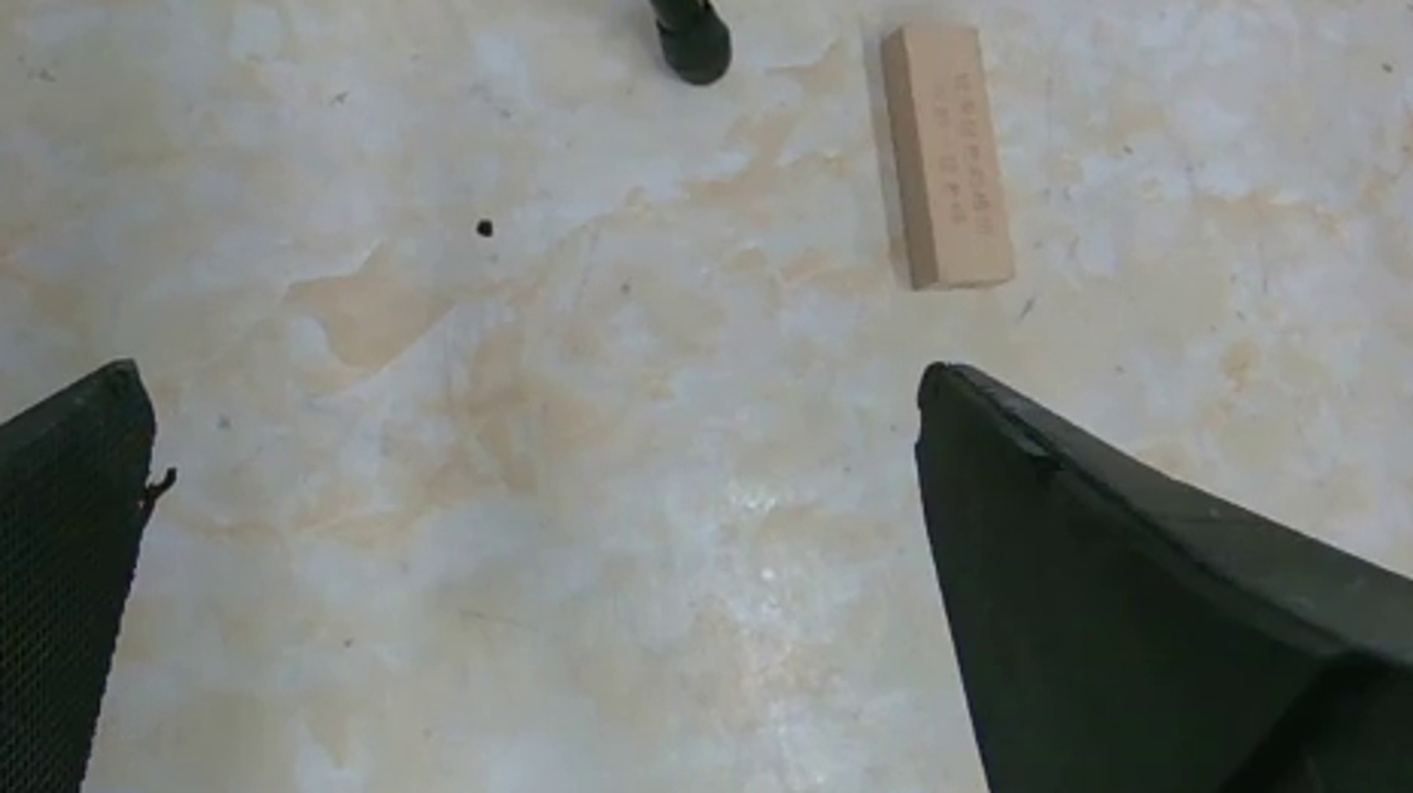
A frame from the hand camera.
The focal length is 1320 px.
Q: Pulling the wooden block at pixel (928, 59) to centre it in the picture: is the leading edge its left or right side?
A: left
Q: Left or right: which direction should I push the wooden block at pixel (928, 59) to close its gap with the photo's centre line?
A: left
